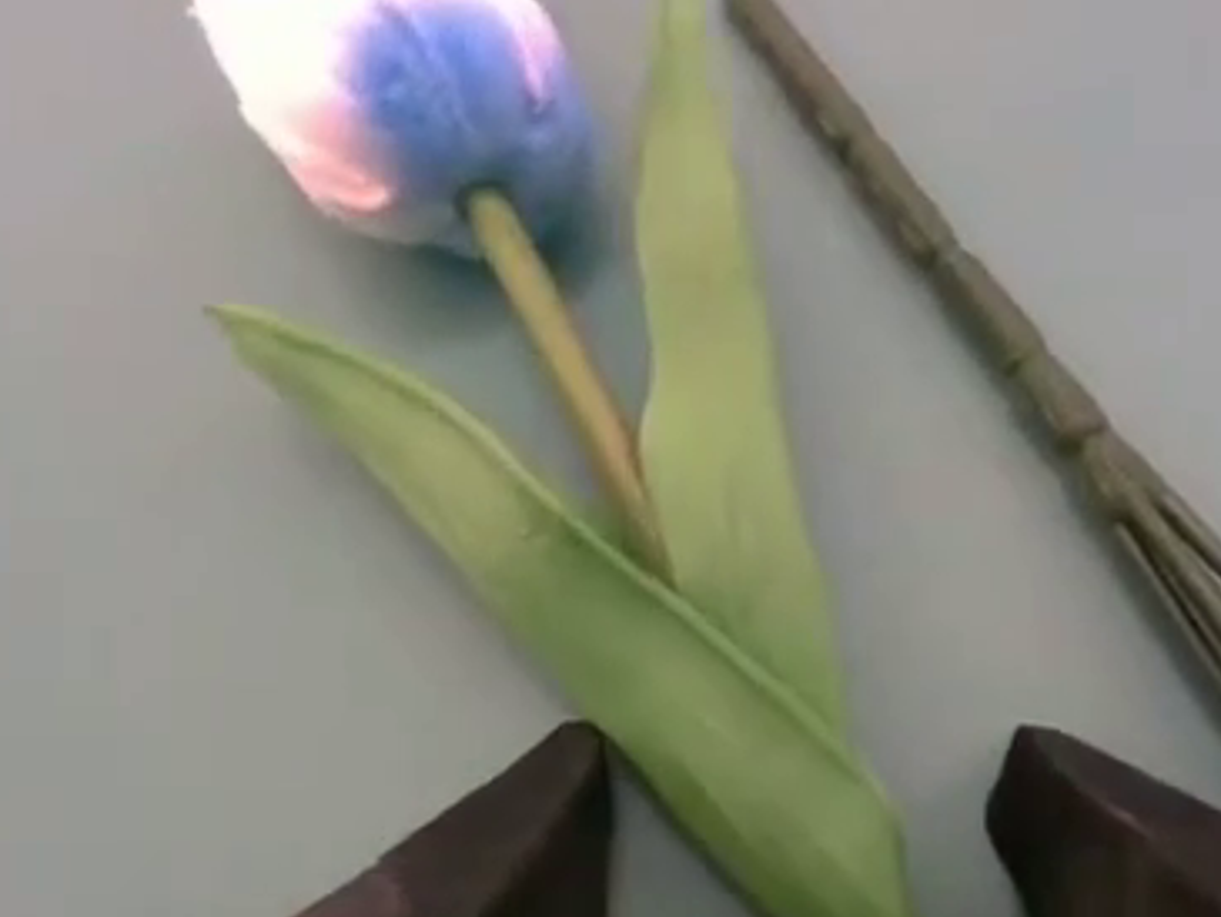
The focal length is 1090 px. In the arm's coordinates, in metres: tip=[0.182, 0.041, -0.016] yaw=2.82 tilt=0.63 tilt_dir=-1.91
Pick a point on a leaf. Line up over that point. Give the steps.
Leaf: at (640, 657)
Spot straight below the gripper: (817, 784)
Error right in the picture ≈ -0.017 m
Error up in the picture ≈ 0.011 m
Picture right, in the arm's axes = (cos(yaw), sin(yaw)) = (cos(2.82), sin(2.82)) = (-0.949, 0.316)
Picture up, in the arm's axes = (-sin(yaw), cos(yaw)) = (-0.316, -0.949)
Move = error right * picture right + error up * picture up = -0.017 * (-0.949, 0.316) + 0.011 * (-0.316, -0.949) = (0.013, -0.016) m
New position = tip + move = (0.182, 0.041) + (0.013, -0.016) = (0.195, 0.025) m
Distance to move = sqrt(0.013^2 + (-0.016)^2) = 0.021 m
Lined up already (within 0.02 m)? 0.021 >= 0.02, so no
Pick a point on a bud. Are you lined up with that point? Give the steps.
Bud: at (393, 95)
Spot straight below the gripper: (817, 784)
Error right in the picture ≈ -0.041 m
Error up in the picture ≈ 0.062 m
Picture right, in the arm's axes = (cos(yaw), sin(yaw)) = (cos(2.82), sin(2.82)) = (-0.949, 0.316)
Picture up, in the arm's axes = (-sin(yaw), cos(yaw)) = (-0.316, -0.949)
Move = error right * picture right + error up * picture up = -0.041 * (-0.949, 0.316) + 0.062 * (-0.316, -0.949) = (0.019, -0.072) m
New position = tip + move = (0.182, 0.041) + (0.019, -0.072) = (0.201, -0.031) m
Distance to move = sqrt(0.019^2 + (-0.072)^2) = 0.074 m
Lined up (within 0.02 m)? 0.074 >= 0.02, so no
